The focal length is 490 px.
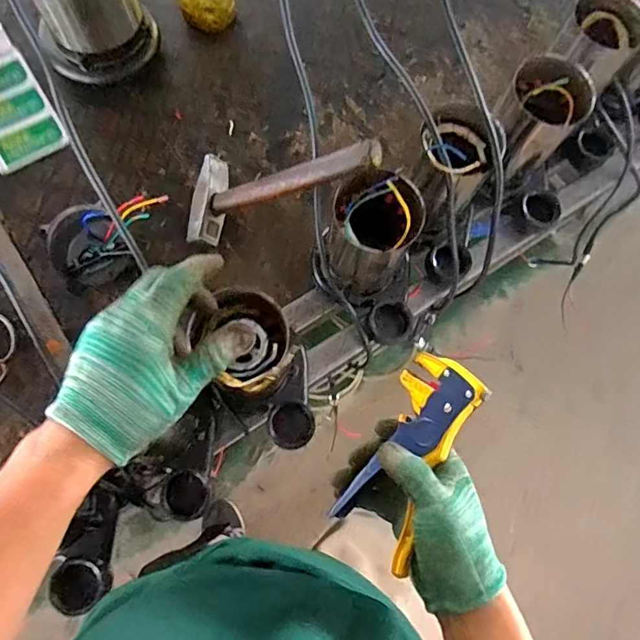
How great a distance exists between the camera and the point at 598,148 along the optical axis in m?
0.708

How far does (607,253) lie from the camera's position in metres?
1.539

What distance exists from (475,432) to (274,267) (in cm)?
97.9

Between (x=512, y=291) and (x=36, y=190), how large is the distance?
1.275 metres

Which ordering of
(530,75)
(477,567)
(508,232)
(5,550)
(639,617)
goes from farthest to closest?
1. (639,617)
2. (508,232)
3. (530,75)
4. (477,567)
5. (5,550)

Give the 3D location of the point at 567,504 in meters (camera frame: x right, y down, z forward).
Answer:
(0.690, 0.516, 1.378)

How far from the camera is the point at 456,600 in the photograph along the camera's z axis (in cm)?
35.7

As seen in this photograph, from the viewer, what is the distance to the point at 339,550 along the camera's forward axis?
578 millimetres

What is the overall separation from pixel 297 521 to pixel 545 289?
0.972m

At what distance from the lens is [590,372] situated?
1.443 metres

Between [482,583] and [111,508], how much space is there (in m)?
0.396

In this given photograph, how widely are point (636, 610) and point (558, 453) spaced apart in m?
0.428

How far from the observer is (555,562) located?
1330 millimetres

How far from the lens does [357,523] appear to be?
2.084 feet

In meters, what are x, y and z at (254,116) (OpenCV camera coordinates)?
(-0.094, -0.291, 0.708)

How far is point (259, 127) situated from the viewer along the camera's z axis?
2.311 ft

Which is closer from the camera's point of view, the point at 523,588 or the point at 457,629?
the point at 457,629

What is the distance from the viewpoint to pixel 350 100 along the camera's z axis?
28.55 inches

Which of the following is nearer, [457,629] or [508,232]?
[457,629]

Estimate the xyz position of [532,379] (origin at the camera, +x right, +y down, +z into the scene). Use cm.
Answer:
(62.6, 17.7, 145.7)

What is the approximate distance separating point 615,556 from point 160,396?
1.477 meters

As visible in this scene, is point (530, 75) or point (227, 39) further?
point (227, 39)

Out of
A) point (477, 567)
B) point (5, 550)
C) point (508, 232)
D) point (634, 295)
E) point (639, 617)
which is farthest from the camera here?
point (634, 295)
